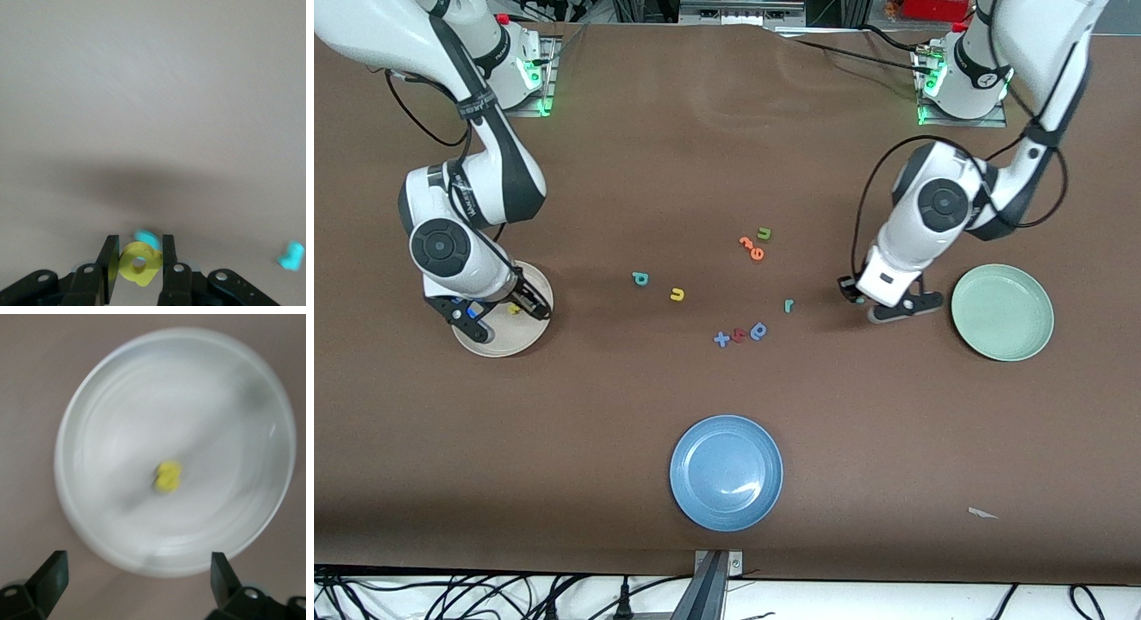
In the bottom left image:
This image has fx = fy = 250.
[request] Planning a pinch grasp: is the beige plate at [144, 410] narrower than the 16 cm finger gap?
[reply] No.
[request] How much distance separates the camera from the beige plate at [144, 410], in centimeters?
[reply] The camera is 20.4 cm from the beige plate at [144, 410].
